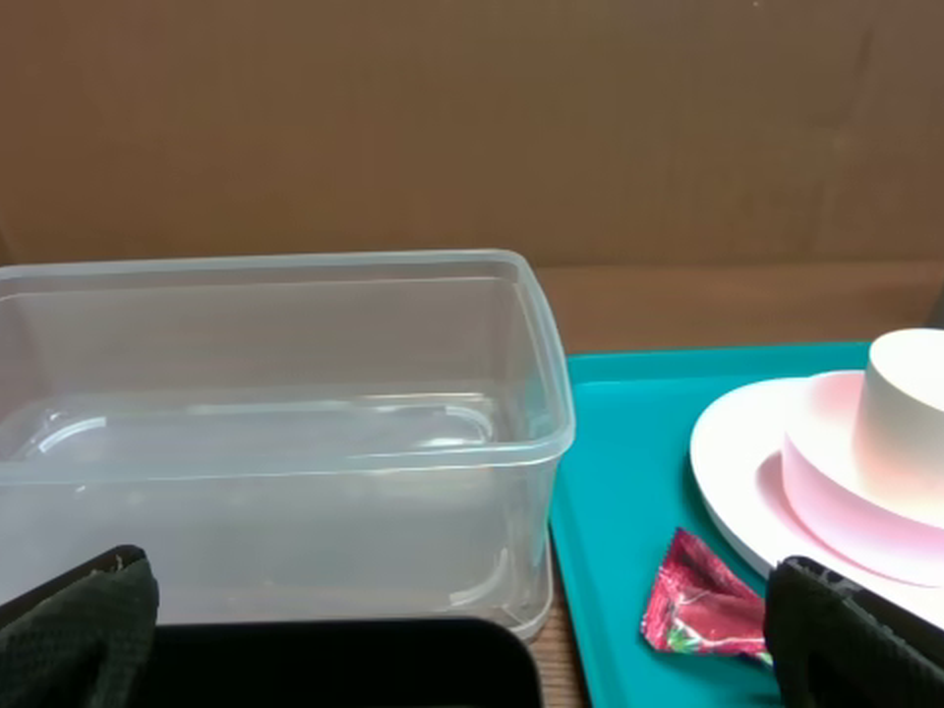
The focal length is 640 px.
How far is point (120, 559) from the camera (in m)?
0.087
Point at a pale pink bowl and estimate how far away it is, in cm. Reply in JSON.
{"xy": [935, 500], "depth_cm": 26.4}
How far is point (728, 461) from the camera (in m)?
0.347
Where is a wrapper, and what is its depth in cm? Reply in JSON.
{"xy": [697, 602], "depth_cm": 26.9}
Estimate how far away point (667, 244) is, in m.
0.608
